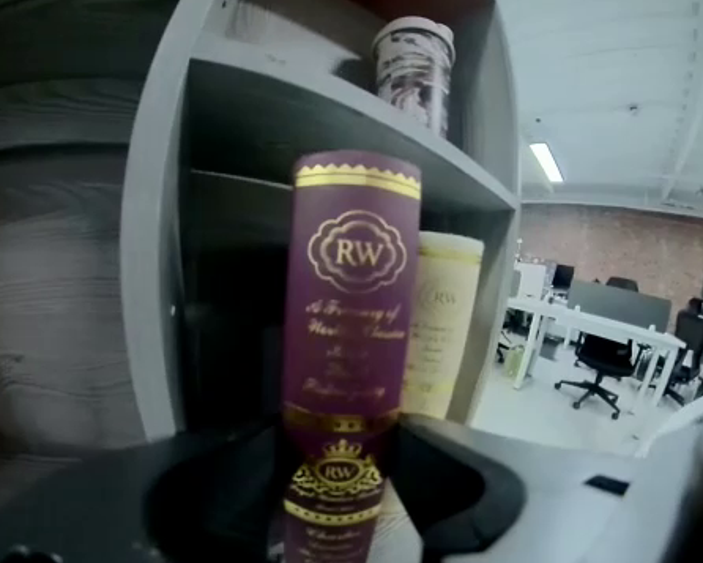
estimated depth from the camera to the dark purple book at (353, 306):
0.075 m.
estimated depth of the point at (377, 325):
0.076 m.
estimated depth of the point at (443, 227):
0.251 m.
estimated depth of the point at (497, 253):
0.203 m.
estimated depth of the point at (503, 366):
2.175 m.
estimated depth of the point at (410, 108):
0.182 m.
